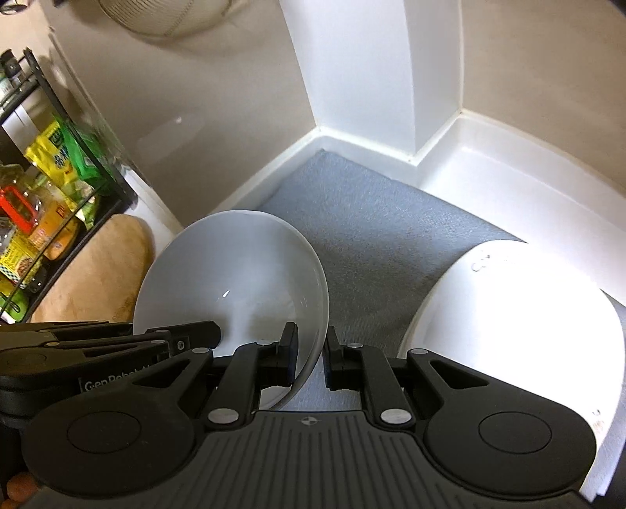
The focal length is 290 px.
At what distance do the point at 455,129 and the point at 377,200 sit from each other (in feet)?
0.59

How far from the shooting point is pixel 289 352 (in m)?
0.10

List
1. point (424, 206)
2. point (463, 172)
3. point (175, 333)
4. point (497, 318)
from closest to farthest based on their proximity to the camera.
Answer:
point (175, 333), point (497, 318), point (424, 206), point (463, 172)

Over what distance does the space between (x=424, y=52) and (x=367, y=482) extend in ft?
1.13

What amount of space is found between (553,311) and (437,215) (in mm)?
161

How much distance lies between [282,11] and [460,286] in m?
0.35

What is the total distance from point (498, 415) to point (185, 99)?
1.032 ft

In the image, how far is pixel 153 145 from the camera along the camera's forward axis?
0.24 meters

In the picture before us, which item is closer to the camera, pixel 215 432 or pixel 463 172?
pixel 215 432

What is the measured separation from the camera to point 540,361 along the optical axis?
180 millimetres

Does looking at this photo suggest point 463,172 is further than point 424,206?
Yes

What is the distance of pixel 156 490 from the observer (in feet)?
0.10

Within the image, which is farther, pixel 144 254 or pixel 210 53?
pixel 144 254

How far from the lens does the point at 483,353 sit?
0.20m

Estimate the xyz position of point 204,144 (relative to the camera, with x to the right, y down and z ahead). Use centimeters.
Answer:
(-10.9, -12.4, 28.1)

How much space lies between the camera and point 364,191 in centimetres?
33.9

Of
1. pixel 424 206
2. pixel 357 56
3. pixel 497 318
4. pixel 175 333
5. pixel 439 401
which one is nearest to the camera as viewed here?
pixel 439 401

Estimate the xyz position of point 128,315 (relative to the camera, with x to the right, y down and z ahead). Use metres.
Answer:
(-0.229, 0.069, 0.322)

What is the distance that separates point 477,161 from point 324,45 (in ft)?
0.83

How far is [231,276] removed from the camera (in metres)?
0.17

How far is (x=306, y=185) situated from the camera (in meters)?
0.36

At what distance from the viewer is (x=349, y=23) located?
22.0 cm

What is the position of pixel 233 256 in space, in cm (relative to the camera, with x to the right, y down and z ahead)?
(-4.3, -0.3, 16.7)
